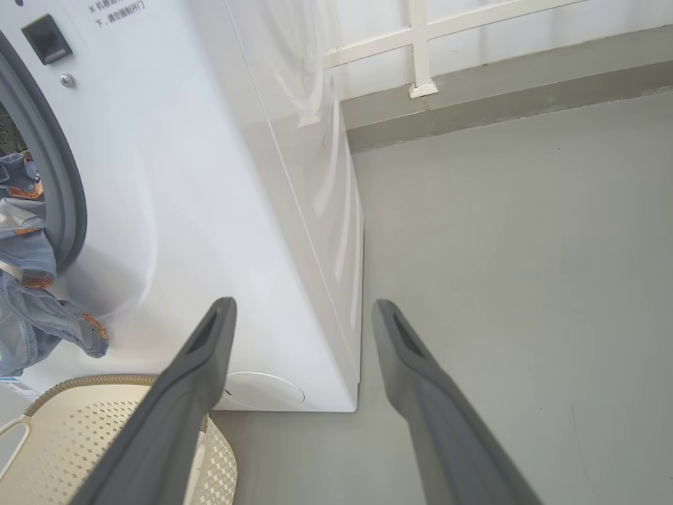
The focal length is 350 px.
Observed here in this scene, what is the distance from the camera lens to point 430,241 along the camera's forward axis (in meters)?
0.617

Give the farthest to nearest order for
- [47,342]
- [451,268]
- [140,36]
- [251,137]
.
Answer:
[451,268]
[47,342]
[251,137]
[140,36]

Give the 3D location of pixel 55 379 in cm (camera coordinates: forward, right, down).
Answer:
(43.1, -39.6, 18.1)

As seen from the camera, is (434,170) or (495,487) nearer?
(495,487)

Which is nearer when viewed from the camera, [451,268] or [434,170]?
[451,268]

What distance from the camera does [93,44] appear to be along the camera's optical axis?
0.513 ft

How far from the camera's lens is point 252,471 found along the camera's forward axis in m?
0.395

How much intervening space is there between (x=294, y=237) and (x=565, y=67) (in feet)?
3.021

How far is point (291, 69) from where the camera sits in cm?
29.7

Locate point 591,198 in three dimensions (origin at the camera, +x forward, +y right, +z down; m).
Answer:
(0.602, 0.414, -0.087)

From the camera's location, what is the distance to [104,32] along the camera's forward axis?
15.3cm

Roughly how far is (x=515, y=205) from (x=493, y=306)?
0.230 m

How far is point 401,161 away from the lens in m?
0.840

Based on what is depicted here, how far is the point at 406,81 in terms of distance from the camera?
95.6 cm

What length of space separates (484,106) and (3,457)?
3.565ft

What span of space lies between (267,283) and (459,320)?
12.56 inches

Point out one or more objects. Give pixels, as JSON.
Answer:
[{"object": "small blue label", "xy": [9, 382]}]

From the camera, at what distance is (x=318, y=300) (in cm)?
30.0
